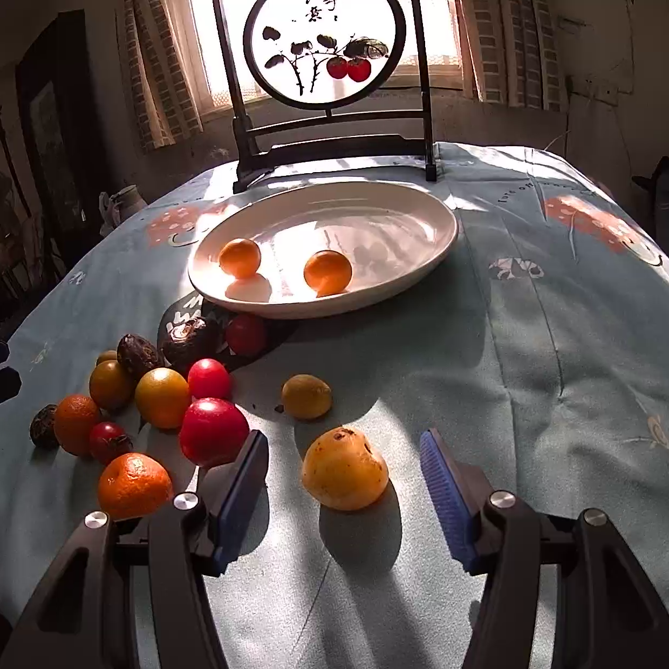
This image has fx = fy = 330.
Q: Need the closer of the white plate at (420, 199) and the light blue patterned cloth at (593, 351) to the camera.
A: The light blue patterned cloth.
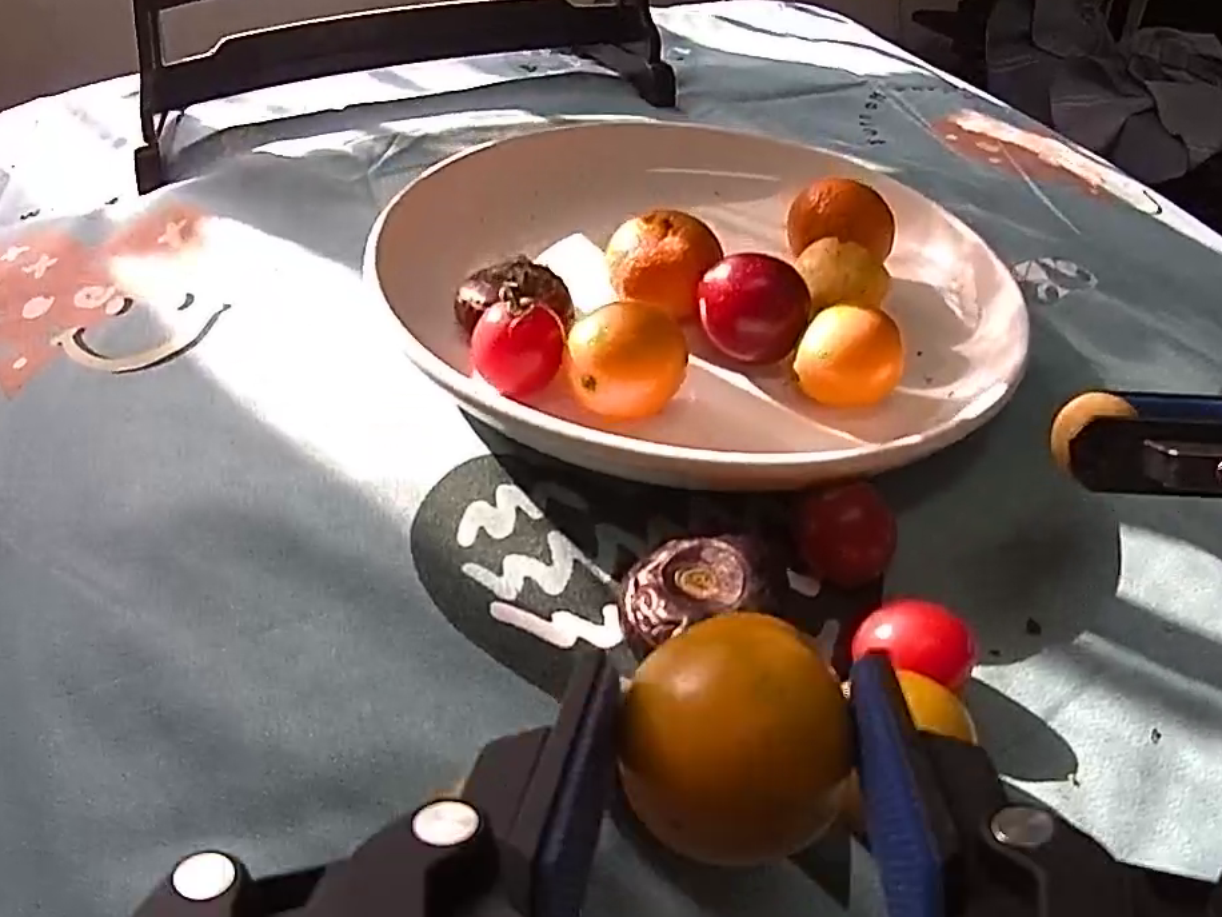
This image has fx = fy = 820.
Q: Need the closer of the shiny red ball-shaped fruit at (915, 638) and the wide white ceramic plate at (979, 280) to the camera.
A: The shiny red ball-shaped fruit.
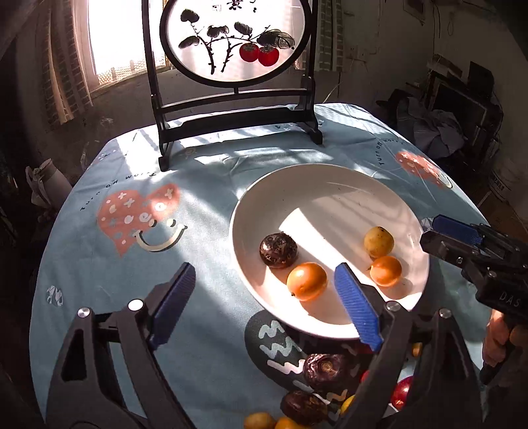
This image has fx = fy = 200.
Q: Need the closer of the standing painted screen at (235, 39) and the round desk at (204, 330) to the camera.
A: The round desk.
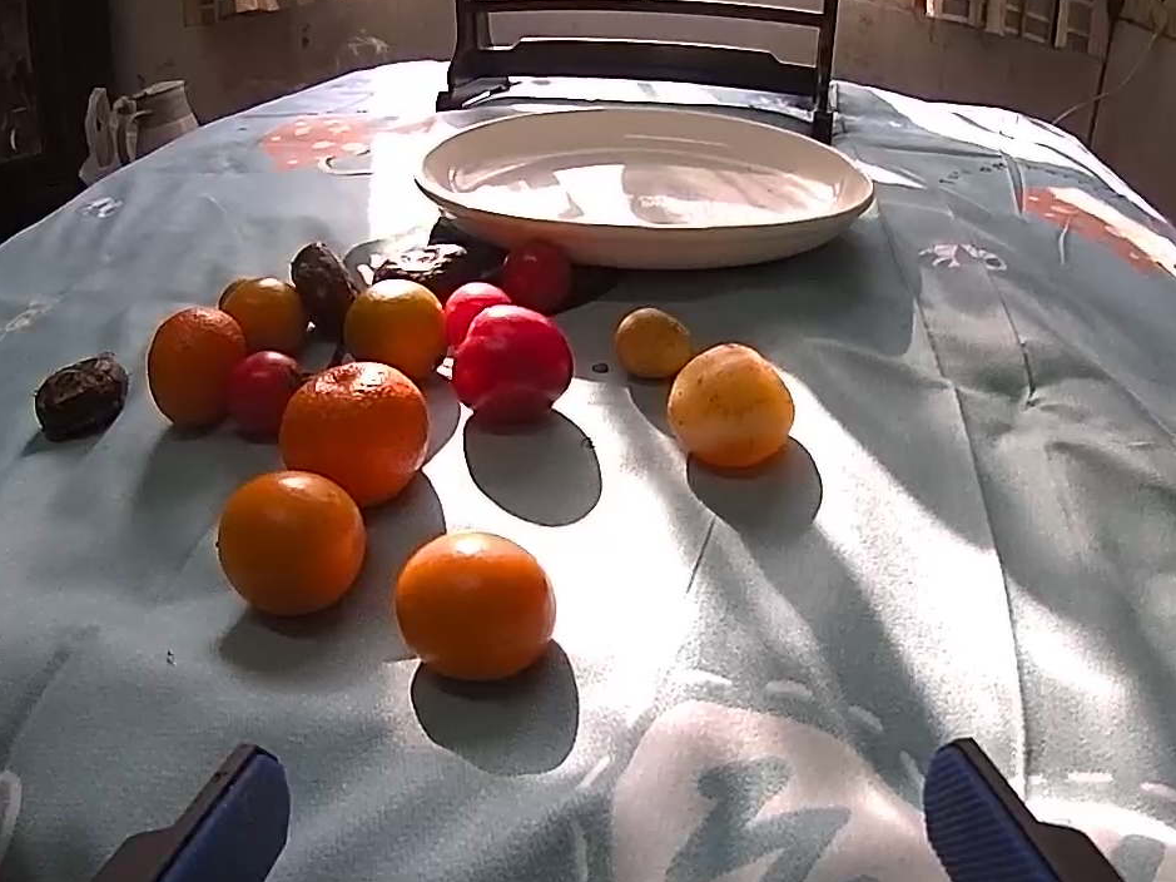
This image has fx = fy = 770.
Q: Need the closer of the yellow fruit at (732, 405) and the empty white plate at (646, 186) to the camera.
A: The yellow fruit.
